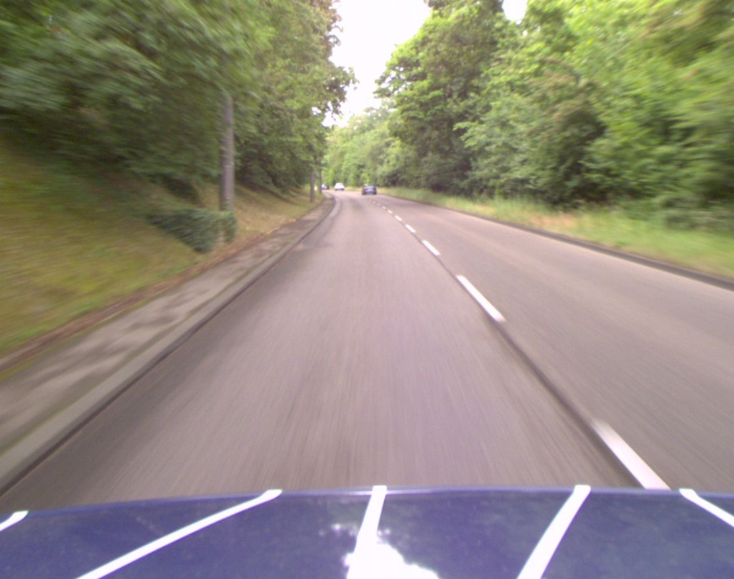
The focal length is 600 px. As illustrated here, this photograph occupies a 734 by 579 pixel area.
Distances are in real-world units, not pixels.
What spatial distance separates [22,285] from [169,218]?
4946 millimetres

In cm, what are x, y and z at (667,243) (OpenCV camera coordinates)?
(569, -89, 1121)

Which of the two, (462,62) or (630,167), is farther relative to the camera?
(462,62)

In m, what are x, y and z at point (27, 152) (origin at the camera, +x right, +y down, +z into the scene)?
(-6.34, -2.58, 11.08)

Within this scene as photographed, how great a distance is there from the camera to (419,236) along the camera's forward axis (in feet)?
59.5

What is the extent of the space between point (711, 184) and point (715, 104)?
6.45 ft

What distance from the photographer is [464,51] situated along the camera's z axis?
35.2 m

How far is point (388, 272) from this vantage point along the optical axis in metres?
11.3

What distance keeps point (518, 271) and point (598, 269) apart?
1424mm

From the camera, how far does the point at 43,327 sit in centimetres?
639

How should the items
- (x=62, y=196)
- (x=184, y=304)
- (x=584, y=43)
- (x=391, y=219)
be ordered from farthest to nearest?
(x=391, y=219) > (x=584, y=43) > (x=62, y=196) > (x=184, y=304)

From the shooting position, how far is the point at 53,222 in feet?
30.5

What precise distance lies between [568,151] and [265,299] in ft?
39.1

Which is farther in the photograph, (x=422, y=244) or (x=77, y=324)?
(x=422, y=244)

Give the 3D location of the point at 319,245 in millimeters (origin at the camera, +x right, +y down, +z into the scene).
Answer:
(-1294, -1275, 16455)

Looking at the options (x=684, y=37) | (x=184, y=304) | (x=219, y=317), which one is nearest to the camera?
(x=219, y=317)

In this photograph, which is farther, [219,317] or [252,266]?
[252,266]

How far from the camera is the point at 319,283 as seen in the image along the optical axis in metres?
10.3

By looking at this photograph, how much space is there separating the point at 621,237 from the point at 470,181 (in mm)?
23149

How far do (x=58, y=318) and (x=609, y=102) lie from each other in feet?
45.8

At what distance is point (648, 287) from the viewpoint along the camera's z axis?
8.90m

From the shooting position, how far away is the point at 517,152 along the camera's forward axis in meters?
22.7

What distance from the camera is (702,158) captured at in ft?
34.4
